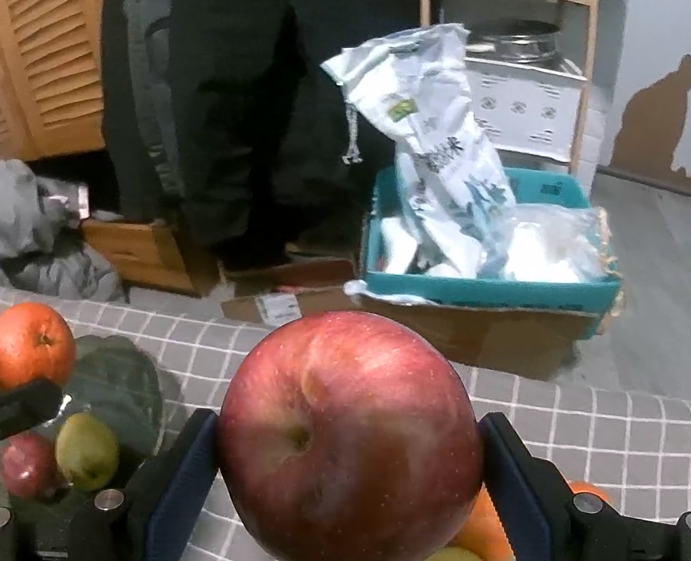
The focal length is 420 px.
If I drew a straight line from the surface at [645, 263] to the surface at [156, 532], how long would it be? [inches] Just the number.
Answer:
52.5
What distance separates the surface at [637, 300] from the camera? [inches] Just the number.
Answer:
35.8
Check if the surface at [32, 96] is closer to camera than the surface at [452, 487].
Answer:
no
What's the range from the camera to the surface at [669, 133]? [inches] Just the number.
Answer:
46.5
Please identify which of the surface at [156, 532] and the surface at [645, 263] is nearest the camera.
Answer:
surface at [156, 532]
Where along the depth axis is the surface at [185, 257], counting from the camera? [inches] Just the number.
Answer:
35.7
